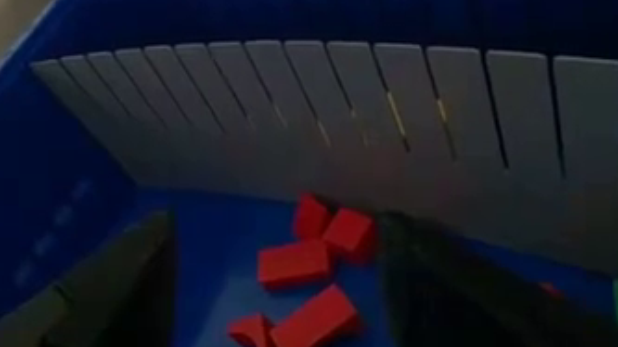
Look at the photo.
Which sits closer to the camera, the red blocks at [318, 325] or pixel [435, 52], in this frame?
pixel [435, 52]
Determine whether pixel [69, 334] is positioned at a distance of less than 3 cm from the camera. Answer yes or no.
No.
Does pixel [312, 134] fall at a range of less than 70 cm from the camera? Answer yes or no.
Yes.
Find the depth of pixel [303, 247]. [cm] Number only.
48.9
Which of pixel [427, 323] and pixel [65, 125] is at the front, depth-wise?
pixel [427, 323]
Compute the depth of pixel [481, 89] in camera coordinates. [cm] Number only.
33.6
